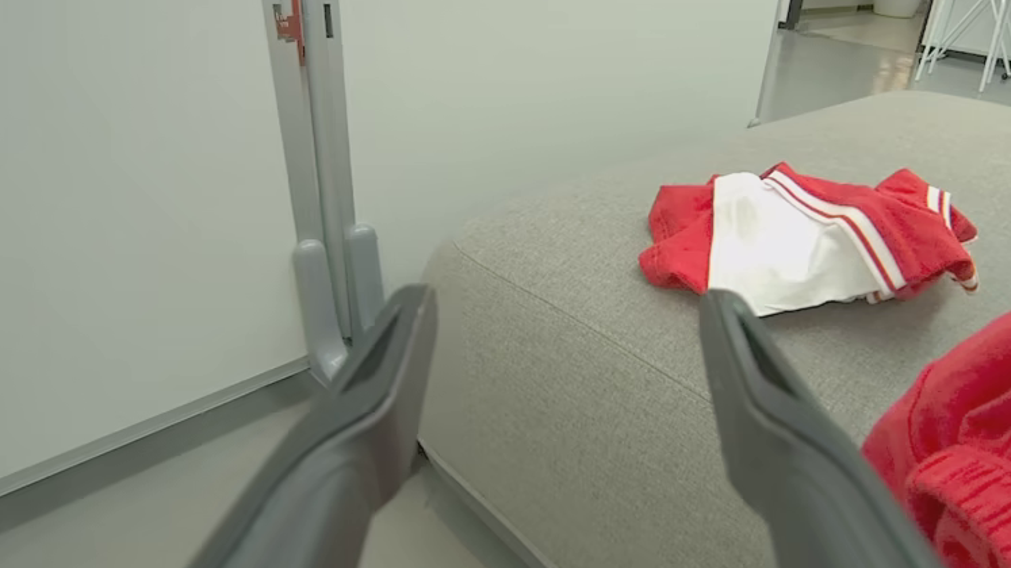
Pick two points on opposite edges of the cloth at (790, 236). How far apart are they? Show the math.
Actual size ≈ 22.2 cm
Endpoints: (643, 253), (965, 217)
Apparent size = √((965 − 643)² + (253 − 217)²) = 324 px
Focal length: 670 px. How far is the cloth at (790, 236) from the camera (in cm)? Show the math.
Depth = focal length × actual size ÷ apparent size = 670 × 22.2 ÷ 324 = 45.9 cm
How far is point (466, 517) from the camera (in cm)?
73.3
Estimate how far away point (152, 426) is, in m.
0.743
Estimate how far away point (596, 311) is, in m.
0.498
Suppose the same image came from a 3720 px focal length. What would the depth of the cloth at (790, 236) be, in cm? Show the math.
Depth = focal length × actual size ÷ apparent size = 3720 × 22.2 ÷ 324 = 254.9 cm
